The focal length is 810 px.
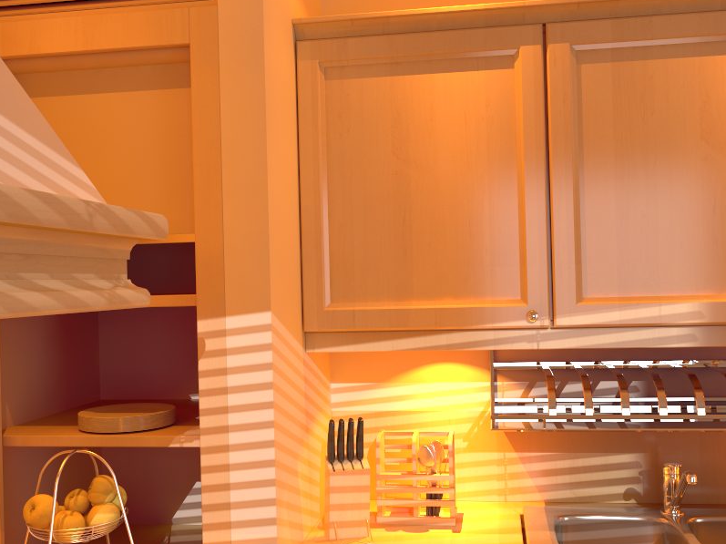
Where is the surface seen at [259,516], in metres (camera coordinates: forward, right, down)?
(1.71, -0.22, 0.52)

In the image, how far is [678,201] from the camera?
184cm

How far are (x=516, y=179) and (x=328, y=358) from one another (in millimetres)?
751

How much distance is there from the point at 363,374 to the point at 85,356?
0.80 m

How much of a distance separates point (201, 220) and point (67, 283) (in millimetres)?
777

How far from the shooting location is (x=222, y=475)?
5.66ft

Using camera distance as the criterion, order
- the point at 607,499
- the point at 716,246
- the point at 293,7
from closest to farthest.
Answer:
1. the point at 716,246
2. the point at 293,7
3. the point at 607,499

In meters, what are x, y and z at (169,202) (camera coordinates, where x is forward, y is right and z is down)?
(1.82, -0.43, -0.16)

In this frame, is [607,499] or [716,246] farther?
[607,499]

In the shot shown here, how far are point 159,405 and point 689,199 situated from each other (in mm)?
1351

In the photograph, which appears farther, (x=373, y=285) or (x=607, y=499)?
(x=607, y=499)

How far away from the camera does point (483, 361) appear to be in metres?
2.23

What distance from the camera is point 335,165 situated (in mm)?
1975

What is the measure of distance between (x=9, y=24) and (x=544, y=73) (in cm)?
122

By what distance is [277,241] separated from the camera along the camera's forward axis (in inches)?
70.0

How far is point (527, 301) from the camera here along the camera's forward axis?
6.19 ft

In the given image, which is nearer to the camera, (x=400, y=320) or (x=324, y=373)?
(x=400, y=320)

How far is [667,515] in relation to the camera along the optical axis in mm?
2011

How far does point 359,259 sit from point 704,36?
944mm

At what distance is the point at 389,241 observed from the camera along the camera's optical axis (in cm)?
195

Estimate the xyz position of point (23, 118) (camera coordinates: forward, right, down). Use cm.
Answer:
(102, -43, -19)

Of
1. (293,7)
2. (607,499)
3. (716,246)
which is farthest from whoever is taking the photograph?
(607,499)

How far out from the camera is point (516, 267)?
6.24 ft
